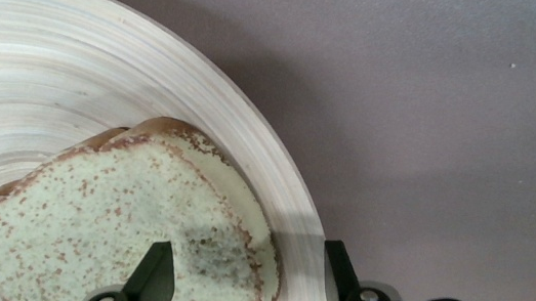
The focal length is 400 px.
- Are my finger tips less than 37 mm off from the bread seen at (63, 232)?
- No
